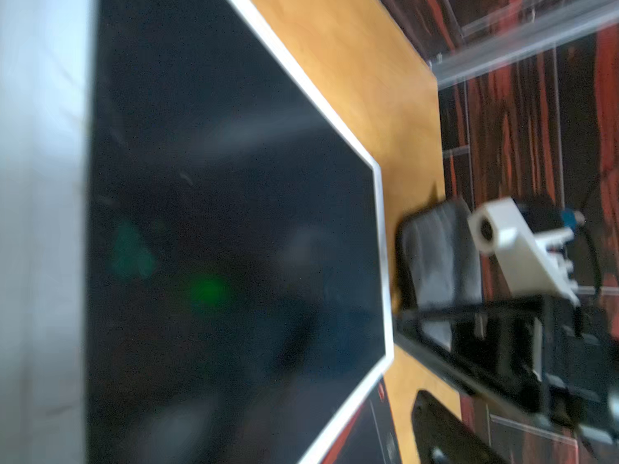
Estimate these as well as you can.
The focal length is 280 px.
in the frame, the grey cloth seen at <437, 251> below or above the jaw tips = Above
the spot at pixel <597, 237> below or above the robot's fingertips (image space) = Above
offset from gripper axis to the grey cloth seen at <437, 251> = Right: 7.3 inches; down: 2.5 inches
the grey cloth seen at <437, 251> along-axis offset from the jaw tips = 8.9 inches
